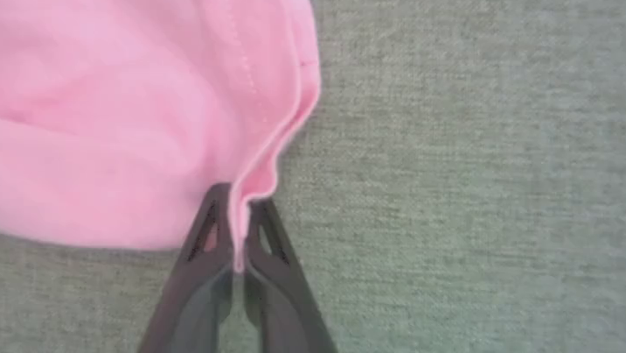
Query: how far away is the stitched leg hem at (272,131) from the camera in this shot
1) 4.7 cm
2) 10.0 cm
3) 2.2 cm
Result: 2
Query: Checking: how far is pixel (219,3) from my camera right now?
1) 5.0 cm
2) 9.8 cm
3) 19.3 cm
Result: 2
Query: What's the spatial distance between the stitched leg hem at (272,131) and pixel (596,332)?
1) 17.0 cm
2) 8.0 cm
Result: 2
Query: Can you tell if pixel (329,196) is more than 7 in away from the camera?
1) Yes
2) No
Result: 2
